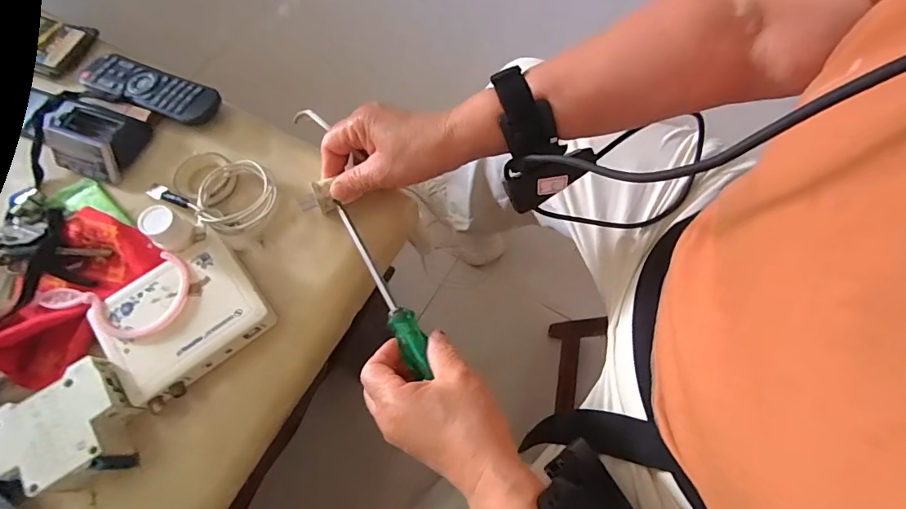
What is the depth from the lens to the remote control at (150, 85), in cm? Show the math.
Opposite edges: (86, 66), (217, 113)
Physical size across the view ≈ 13.3 cm
Apparent size = √((217 - 86)² + (113 - 66)²) = 139 px
Focal length ≈ 460 px
Distance from the camera = focal length × physical size / apparent size = 460 × 13.3 / 139 = 44.0 cm
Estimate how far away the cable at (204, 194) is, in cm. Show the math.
Opposite edges: (146, 191), (277, 198)
Physical size across the view ≈ 11.2 cm
Apparent size = √((277 - 146)² + (198 - 191)²) = 131 px
Distance from the camera = focal length × physical size / apparent size = 460 × 11.2 / 131 = 39.3 cm
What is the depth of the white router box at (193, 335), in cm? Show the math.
Opposite edges: (111, 363), (248, 273)
Physical size across the view ≈ 12.5 cm
Apparent size = √((248 - 111)² + (363 - 273)²) = 164 px
Distance from the camera = focal length × physical size / apparent size = 460 × 12.5 / 164 = 35.1 cm
